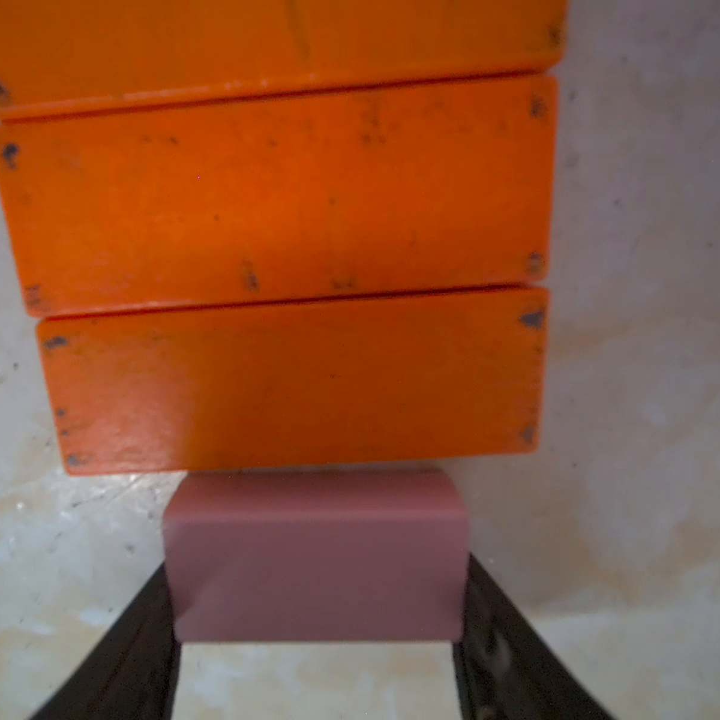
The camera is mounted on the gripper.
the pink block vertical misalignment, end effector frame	Up by 1.9 centimetres
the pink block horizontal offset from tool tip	Left by 0.1 centimetres
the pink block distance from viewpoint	7.9 centimetres
